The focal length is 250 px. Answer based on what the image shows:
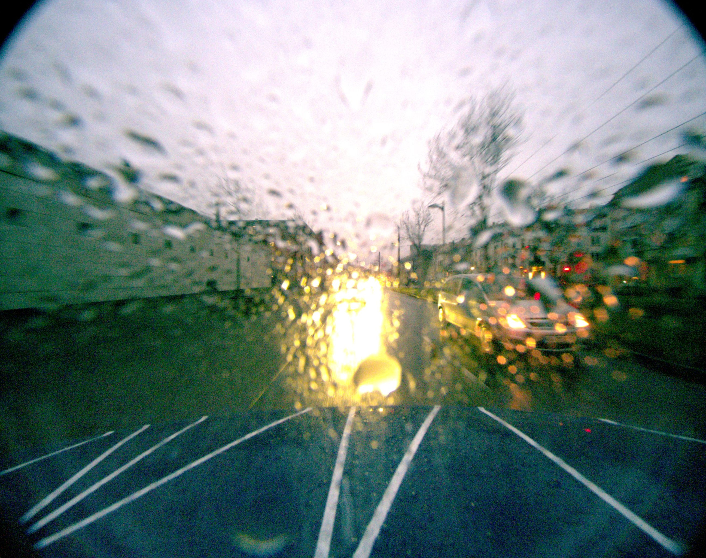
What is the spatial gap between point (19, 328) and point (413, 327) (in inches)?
468

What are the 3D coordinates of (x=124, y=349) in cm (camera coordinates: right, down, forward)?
(-522, 154, 563)

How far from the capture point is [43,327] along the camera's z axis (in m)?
7.48

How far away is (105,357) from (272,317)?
5.57 meters

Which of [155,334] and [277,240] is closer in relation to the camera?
[155,334]

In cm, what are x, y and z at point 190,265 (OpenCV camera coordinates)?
(-1196, -117, 1806)

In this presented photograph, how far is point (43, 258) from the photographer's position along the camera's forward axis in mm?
9646

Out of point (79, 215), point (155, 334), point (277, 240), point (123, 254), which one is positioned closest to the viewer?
point (155, 334)

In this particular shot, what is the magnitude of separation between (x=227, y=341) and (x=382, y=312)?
7186mm

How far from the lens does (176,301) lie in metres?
15.8

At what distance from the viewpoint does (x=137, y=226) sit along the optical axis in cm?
1376

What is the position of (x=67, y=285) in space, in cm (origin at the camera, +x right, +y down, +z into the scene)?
(-1209, 14, 1045)

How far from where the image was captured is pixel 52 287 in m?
9.89

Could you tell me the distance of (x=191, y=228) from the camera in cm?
1821

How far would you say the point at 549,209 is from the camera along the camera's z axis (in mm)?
21195

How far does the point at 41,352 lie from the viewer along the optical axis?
5283 mm

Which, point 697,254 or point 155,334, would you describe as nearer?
point 155,334

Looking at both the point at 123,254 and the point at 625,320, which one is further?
the point at 123,254

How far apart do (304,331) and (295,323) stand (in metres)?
1.69

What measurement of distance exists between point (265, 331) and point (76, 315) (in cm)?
834

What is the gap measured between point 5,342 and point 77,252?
6.68 m

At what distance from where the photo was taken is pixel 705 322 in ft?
24.7

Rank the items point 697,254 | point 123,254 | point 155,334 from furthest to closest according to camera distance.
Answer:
point 697,254 > point 123,254 > point 155,334
